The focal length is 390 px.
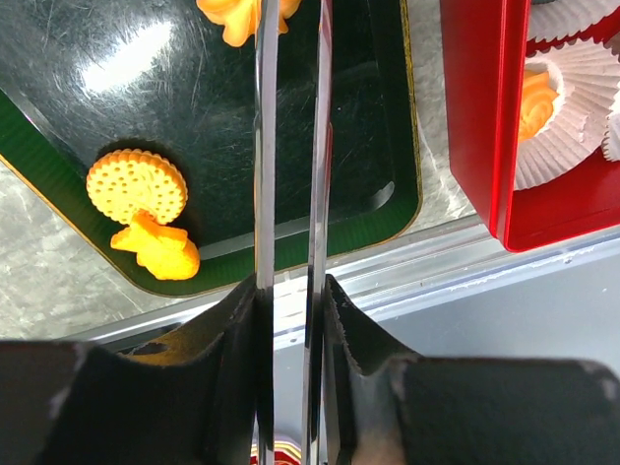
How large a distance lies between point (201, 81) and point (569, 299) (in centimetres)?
37.8

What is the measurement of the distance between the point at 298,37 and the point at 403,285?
0.210 meters

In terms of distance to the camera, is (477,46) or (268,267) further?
(477,46)

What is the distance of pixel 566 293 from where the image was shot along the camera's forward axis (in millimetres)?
356

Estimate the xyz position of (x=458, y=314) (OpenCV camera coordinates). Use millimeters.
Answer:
(138, 76, 357)

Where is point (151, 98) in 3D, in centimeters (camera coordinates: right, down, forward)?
(-7.4, -6.3, 17.8)

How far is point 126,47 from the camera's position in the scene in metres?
0.162

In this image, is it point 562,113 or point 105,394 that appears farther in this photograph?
point 562,113

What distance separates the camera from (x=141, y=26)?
0.157m

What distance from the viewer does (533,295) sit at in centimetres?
35.0

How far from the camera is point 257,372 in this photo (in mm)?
120

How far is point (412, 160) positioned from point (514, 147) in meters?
0.058

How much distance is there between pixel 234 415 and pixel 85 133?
16.2cm

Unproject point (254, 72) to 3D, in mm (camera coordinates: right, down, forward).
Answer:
(-25, -71, 172)

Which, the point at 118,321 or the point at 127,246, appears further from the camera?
the point at 118,321

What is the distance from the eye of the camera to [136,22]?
15.6 centimetres

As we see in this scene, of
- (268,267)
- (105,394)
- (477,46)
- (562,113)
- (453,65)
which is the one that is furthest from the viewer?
(562,113)

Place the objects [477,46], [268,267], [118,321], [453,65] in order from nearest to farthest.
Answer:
[268,267] → [477,46] → [453,65] → [118,321]

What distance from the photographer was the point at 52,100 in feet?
0.568

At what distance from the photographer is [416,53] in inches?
7.16

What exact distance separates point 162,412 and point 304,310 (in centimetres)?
27.5

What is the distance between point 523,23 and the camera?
0.117 meters

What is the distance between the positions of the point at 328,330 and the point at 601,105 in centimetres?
18.4
